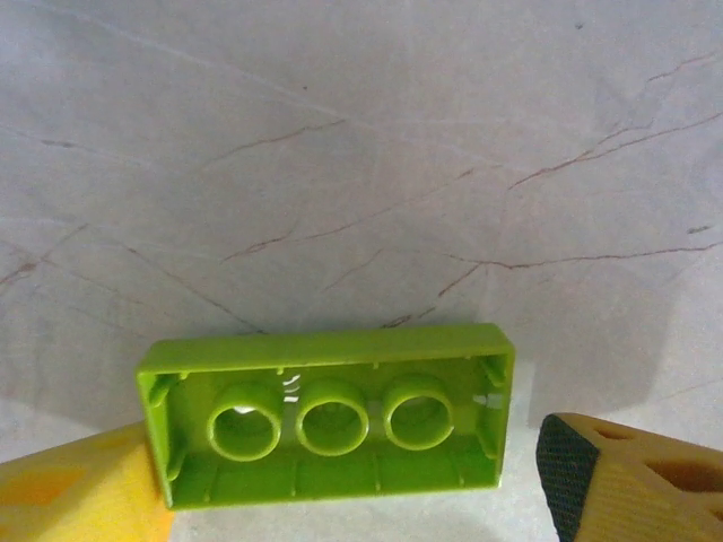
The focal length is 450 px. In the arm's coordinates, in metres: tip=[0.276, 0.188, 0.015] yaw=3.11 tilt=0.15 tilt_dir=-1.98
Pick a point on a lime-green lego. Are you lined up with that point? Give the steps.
Lime-green lego: at (260, 418)
Where the gripper would land: (363, 439)
Offset right in the image ≈ -0.020 m
Offset up in the image ≈ 0.010 m
Image right, in the arm's axes = (cos(yaw), sin(yaw)) = (cos(3.11), sin(3.11)) = (-1.000, 0.032)
Image up, in the arm's axes = (-sin(yaw), cos(yaw)) = (-0.032, -1.000)
Move = offset right * image right + offset up * image up = -0.020 * (-1.000, 0.032) + 0.010 * (-0.032, -1.000) = (0.020, -0.011) m
Target = tip + move = (0.276, 0.188) + (0.020, -0.011) = (0.296, 0.177) m
Length of the move = sqrt(0.020^2 + (-0.011)^2) = 0.023 m
Lined up (within 0.02 m)? 0.023 >= 0.02, so no
